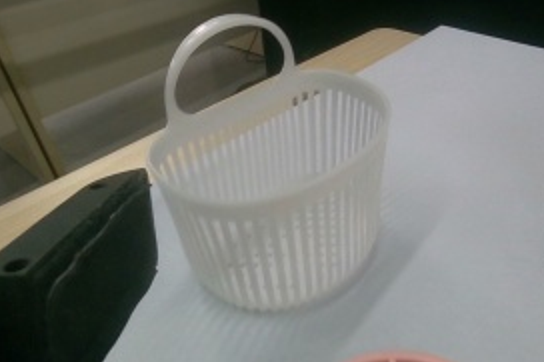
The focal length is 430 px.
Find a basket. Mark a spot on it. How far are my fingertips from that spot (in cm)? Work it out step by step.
Where the fingertips would meet: at (347, 183), depth ≈ 11.2 cm
Basket: at (265, 163), depth ≈ 29.6 cm
Forward = object depth - fingertip depth = 29.6 - 11.2 = 18.4 cm
Right of the fingertips ≈ -3.9 cm
Down from the fingertips ≈ -0.3 cm
Straight-line distance = √(forward² + right² + down²) = √(18.4² + (-3.9)² + (-0.3)²) = 18.8 cm
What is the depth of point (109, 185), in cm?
8.1
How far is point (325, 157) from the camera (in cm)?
30.6
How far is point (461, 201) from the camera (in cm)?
31.4
